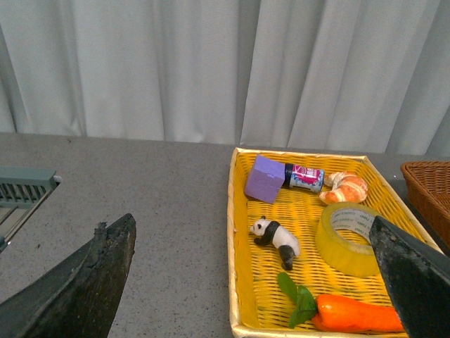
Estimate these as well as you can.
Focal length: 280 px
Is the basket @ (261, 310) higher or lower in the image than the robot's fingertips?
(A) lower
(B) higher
A
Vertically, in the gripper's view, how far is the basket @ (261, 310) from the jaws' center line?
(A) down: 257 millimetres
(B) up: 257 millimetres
A
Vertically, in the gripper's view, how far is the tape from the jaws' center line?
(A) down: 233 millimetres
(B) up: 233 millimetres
A
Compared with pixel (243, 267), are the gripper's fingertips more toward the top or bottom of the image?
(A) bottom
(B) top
B
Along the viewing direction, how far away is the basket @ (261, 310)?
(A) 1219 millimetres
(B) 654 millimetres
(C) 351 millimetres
C
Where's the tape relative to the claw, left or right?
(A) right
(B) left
A
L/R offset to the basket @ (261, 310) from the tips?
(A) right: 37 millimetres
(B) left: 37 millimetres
A
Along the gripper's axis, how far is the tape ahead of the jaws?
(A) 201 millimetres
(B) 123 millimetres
A
